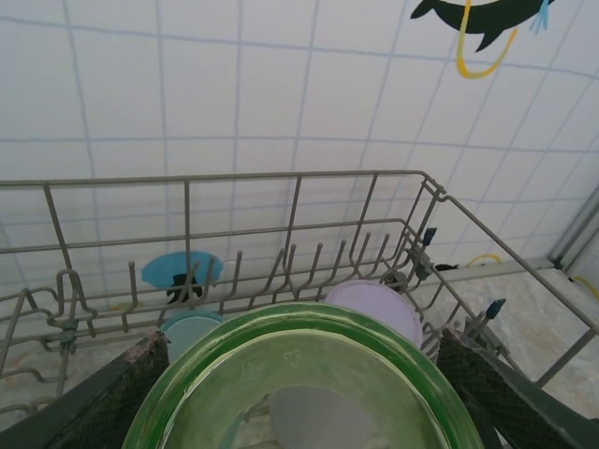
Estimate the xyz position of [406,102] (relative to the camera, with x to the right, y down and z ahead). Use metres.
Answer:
(0.113, -0.129, 0.380)

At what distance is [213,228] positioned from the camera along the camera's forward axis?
1.314 feet

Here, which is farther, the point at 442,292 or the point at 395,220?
the point at 442,292

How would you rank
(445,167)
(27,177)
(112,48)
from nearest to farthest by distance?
(112,48) < (27,177) < (445,167)

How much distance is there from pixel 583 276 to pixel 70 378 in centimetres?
75.5

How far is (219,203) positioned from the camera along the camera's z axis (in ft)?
1.257

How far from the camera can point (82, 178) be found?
324 mm

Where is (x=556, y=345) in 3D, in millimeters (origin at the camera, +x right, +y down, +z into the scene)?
(324, 150, 455)

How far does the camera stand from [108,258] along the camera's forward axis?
38.0cm

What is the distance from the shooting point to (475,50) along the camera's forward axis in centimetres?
36.7

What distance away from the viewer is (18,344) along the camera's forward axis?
1.131 ft

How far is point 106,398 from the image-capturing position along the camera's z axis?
0.213ft

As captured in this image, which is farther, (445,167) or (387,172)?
(445,167)

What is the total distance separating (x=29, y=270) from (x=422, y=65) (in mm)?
438

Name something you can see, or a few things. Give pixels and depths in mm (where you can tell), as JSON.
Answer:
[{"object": "grey wire dish rack", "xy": [298, 176]}, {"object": "translucent light green plastic cup", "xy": [309, 375], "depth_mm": 101}]

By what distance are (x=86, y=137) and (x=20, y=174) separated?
0.211 ft

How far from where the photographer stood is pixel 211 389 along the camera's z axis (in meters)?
0.092

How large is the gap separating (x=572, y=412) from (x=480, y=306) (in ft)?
1.594
